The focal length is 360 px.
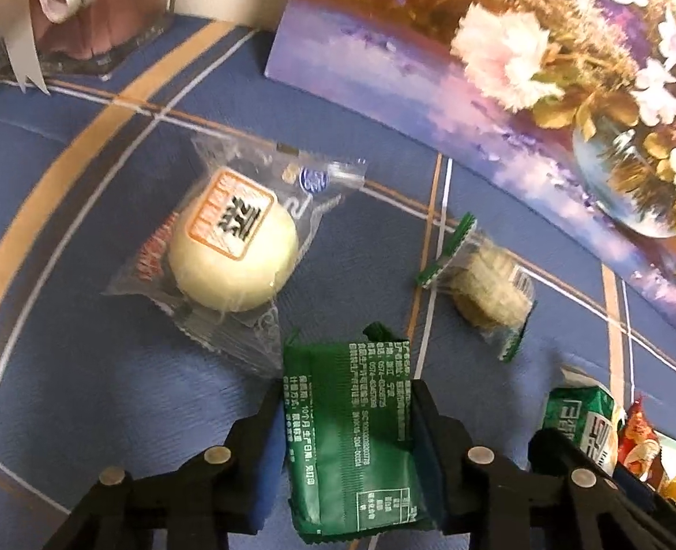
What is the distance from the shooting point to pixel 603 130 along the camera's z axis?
197 mm

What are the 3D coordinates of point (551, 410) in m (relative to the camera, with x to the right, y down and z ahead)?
(0.101, 0.063, 0.137)

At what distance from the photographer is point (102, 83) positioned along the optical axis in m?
0.196

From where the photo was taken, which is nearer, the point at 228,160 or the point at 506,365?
the point at 228,160

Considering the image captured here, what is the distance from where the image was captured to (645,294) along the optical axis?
0.291 meters

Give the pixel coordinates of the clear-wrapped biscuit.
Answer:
[491, 289]

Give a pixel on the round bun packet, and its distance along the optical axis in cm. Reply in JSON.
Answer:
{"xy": [231, 243], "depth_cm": 12.9}

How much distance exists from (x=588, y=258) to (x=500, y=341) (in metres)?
0.174

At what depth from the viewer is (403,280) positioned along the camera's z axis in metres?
0.197

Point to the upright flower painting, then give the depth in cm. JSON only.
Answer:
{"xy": [548, 47], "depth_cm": 17.0}

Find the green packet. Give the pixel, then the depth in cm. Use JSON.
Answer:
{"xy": [352, 433], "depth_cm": 9.8}

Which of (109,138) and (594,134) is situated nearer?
(109,138)

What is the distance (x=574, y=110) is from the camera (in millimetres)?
197

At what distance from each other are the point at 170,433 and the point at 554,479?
14.2 cm

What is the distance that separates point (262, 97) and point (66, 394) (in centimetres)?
22.3

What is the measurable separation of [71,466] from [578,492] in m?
0.182

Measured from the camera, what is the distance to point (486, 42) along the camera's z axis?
0.604ft

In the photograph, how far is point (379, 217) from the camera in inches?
8.31

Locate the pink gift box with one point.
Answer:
[104, 6]

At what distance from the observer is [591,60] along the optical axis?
164mm

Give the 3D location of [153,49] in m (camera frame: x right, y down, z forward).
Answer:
(-0.156, -0.194, 0.225)

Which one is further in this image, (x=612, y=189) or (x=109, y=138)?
(x=612, y=189)
